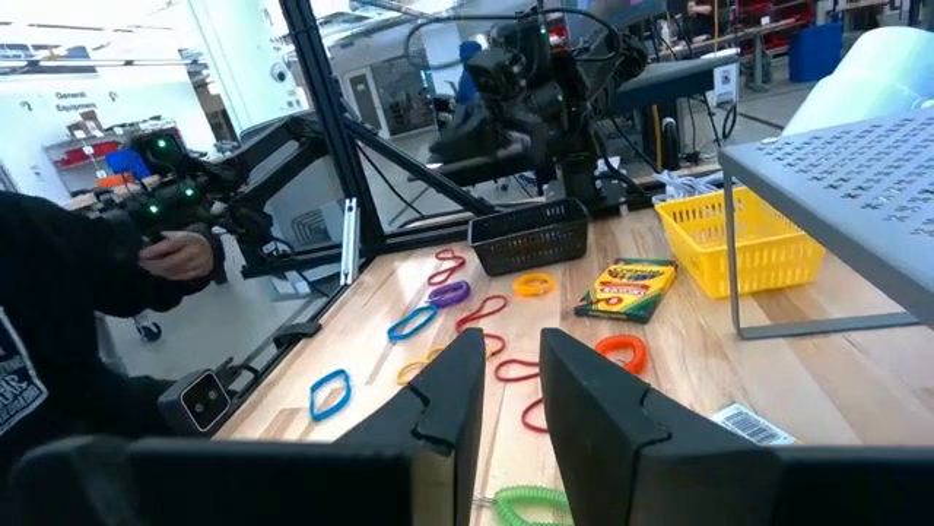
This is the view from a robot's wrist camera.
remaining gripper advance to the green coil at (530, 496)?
12.8 centimetres

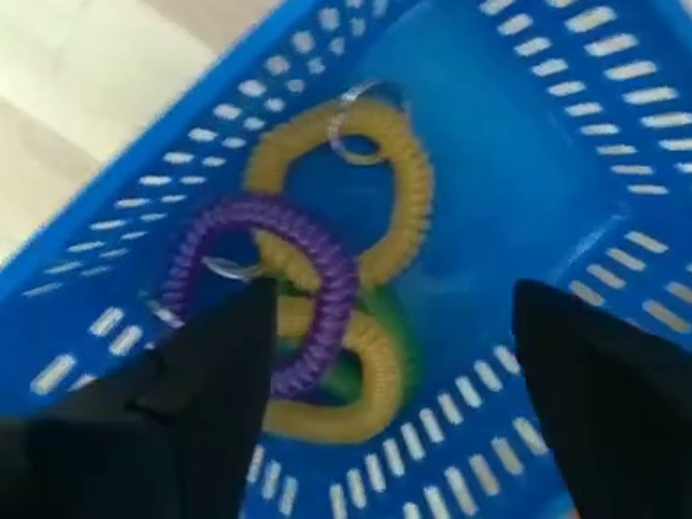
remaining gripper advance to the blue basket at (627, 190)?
5.5 centimetres

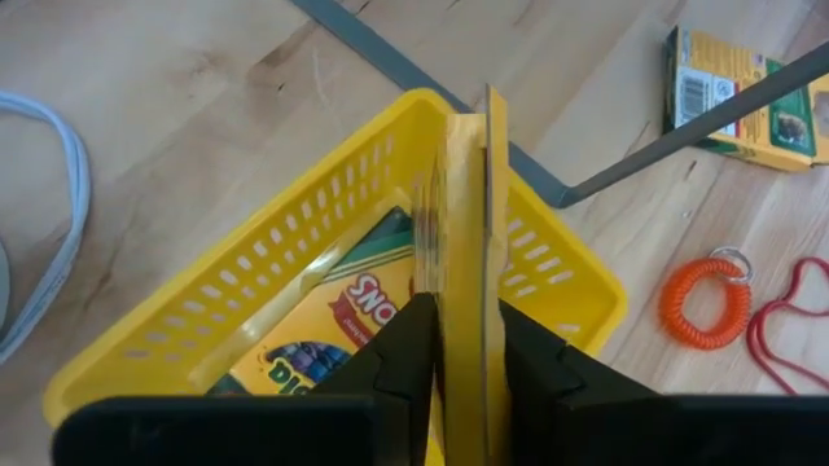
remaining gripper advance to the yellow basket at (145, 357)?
1.5 centimetres

